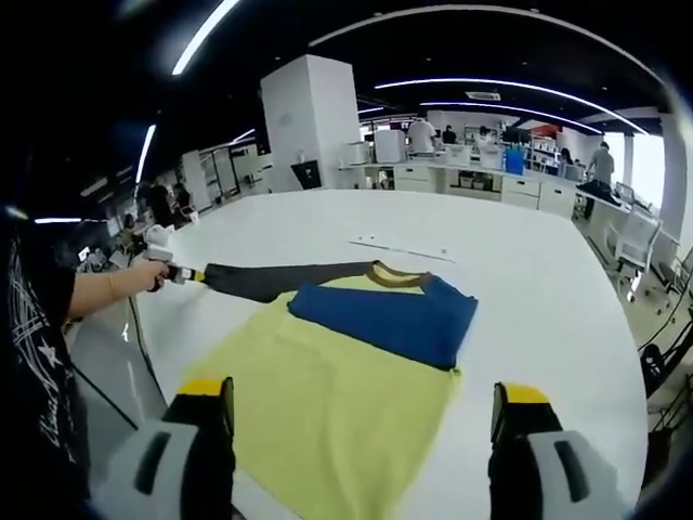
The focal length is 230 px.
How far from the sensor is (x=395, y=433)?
0.20 m

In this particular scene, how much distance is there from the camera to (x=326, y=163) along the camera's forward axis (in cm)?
272.3

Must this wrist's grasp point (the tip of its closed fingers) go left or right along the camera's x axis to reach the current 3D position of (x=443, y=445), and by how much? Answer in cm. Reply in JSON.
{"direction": "right", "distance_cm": 7.6}

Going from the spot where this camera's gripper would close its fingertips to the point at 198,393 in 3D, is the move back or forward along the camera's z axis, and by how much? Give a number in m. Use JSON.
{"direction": "back", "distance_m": 0.055}

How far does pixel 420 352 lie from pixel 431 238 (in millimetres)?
378

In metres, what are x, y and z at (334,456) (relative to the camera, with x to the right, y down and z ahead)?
(-0.026, 0.186, 0.183)

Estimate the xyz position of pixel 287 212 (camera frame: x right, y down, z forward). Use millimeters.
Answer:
(-336, -306, 1006)

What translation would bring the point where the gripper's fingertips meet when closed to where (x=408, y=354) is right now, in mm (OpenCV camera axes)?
(55, 47, 160)

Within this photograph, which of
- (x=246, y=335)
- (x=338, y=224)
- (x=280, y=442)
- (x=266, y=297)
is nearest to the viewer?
(x=280, y=442)

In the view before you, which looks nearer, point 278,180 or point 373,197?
point 373,197

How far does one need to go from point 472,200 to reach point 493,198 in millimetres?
3410

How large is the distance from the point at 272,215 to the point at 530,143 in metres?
6.31

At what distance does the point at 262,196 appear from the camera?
1.61m

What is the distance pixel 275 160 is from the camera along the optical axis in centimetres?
299.8

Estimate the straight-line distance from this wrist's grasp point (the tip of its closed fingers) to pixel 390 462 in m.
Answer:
0.14

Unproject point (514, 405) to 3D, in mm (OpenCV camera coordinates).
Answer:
(70, 58, 73)

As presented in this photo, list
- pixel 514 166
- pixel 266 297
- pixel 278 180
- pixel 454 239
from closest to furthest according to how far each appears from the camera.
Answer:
pixel 266 297
pixel 454 239
pixel 514 166
pixel 278 180

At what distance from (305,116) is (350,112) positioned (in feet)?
2.61

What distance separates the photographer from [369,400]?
24.0 cm

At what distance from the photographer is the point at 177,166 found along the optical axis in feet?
13.36

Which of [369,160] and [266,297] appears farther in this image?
[369,160]

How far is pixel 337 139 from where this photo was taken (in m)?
2.76

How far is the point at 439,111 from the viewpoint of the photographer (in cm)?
512.3

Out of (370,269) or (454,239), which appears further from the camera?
(454,239)

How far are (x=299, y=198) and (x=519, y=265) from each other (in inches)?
46.45

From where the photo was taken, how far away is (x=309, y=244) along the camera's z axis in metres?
0.65

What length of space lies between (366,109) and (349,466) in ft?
23.76
